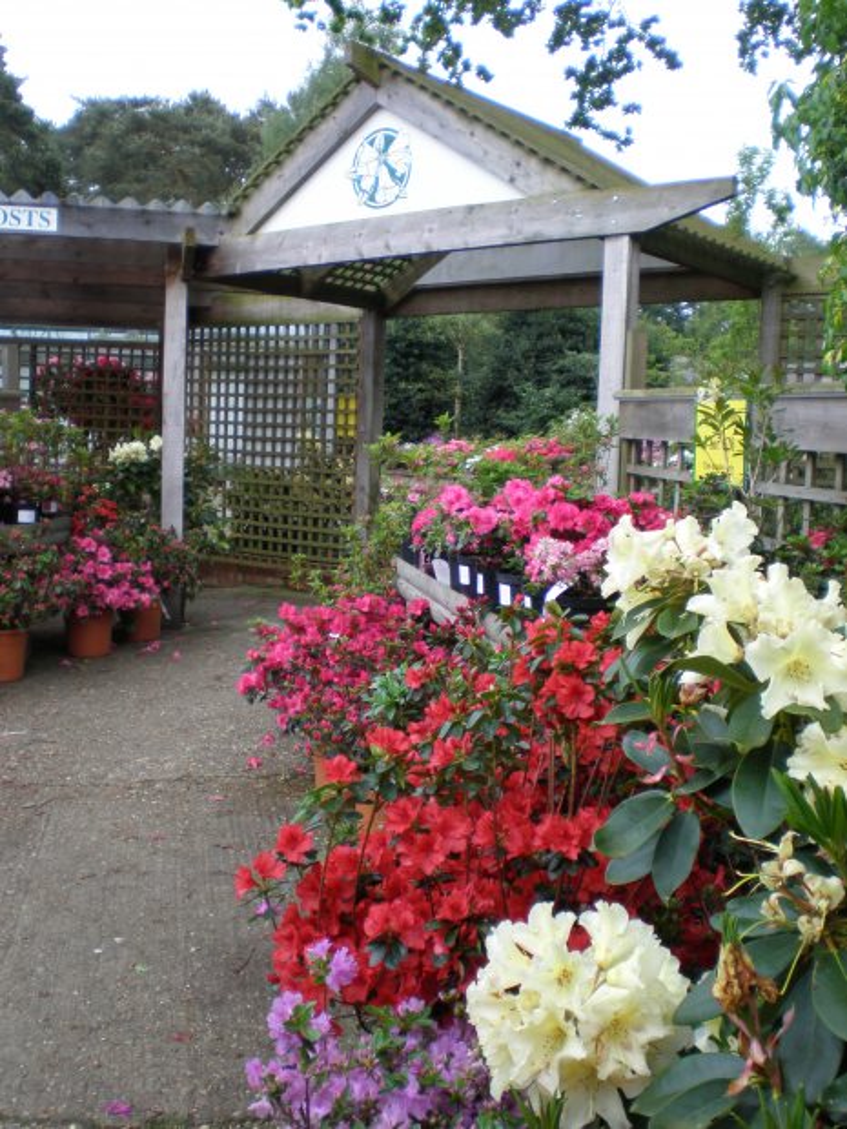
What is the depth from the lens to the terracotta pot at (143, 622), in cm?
744.1
